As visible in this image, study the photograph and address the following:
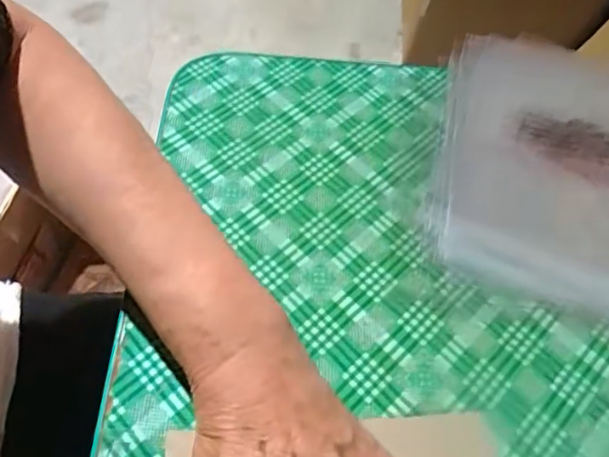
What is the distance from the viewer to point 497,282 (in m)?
0.370

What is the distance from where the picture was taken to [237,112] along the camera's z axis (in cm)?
41.7

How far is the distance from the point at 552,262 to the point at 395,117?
143 millimetres

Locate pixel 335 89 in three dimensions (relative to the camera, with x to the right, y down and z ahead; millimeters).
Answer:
(23, -106, 438)

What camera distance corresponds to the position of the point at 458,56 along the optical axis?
0.461m

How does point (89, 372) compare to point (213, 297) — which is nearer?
point (213, 297)

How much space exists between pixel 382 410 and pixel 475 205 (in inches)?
5.94

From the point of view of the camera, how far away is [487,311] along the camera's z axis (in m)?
0.361

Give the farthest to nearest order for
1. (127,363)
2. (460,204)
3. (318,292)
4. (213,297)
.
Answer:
(460,204), (318,292), (127,363), (213,297)

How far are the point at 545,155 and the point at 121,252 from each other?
30.1 centimetres

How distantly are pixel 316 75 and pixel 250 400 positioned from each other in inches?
10.34

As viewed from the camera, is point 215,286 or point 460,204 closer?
point 215,286

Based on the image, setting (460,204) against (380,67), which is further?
(380,67)

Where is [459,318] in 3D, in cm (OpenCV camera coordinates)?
(9.0, 5.1, 35.6)

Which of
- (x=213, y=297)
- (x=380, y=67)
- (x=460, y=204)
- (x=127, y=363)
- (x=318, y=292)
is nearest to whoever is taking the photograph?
(x=213, y=297)

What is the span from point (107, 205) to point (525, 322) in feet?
0.807

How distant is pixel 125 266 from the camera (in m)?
0.288

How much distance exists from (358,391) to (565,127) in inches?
9.93

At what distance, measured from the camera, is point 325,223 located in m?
0.377

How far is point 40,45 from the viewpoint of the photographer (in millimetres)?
314

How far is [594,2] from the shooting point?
145.5cm

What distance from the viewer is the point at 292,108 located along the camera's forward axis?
42.5 centimetres

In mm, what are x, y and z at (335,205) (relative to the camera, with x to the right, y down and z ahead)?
(20, -16, 385)
